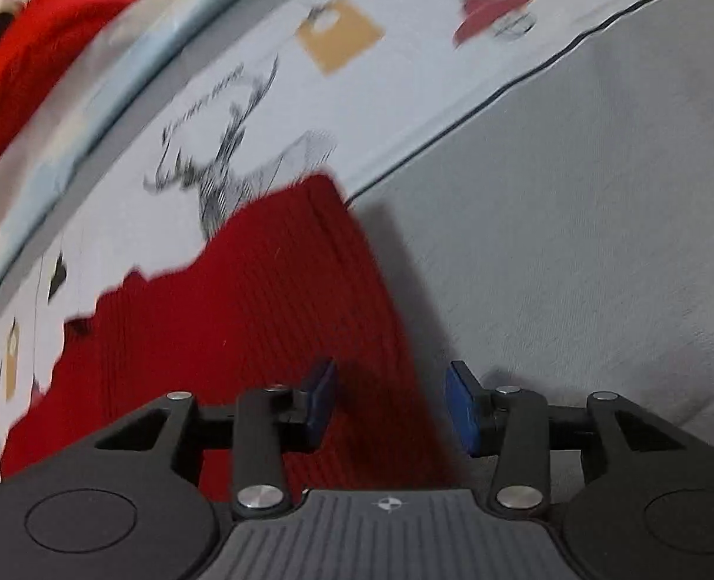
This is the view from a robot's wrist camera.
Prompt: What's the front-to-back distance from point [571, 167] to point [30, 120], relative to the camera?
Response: 420 mm

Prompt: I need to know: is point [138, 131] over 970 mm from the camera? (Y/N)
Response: N

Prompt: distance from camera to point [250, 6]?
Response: 467 mm

